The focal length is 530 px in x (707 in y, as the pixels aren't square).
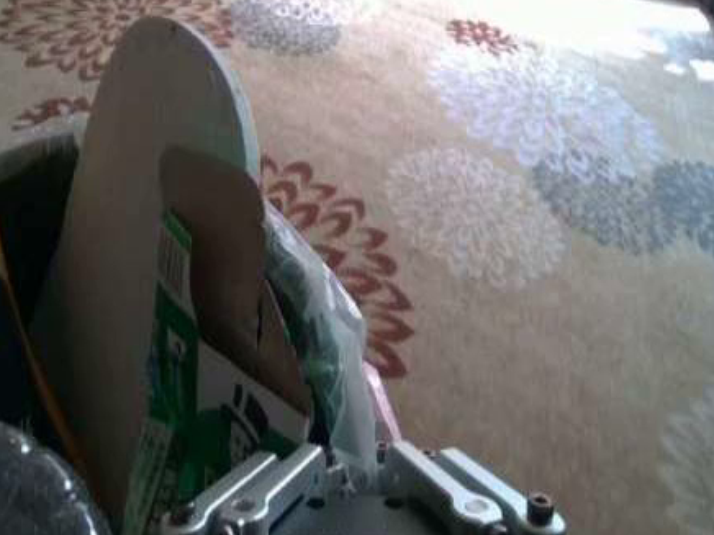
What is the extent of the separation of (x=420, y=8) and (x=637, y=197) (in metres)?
0.826

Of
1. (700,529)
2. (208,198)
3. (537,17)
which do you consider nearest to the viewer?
(208,198)

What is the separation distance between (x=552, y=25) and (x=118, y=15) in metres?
1.335

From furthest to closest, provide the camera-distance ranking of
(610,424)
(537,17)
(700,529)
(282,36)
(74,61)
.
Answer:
1. (537,17)
2. (282,36)
3. (74,61)
4. (610,424)
5. (700,529)

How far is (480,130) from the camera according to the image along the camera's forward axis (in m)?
1.230

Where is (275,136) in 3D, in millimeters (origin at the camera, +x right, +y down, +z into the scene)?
(-164, -198, 1060)

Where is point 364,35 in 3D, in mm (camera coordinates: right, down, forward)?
(18, -481, 1471)

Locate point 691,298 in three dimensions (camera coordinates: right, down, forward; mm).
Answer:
(576, 40, 962)

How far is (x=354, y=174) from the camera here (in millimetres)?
1023

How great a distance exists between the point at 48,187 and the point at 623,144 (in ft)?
4.374

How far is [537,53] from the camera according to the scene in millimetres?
1598

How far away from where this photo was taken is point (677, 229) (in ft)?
3.602

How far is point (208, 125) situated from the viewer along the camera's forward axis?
0.571 ft

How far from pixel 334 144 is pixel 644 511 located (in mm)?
700

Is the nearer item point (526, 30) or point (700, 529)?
point (700, 529)

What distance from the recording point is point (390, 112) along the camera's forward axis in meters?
1.213

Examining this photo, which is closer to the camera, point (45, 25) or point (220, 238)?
point (220, 238)

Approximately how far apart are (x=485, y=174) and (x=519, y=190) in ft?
0.233

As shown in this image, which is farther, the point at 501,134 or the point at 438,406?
the point at 501,134

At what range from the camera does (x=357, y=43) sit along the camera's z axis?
143.0 cm

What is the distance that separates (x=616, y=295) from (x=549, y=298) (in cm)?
12.8

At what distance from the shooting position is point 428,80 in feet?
4.428

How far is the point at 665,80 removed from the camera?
5.320 feet
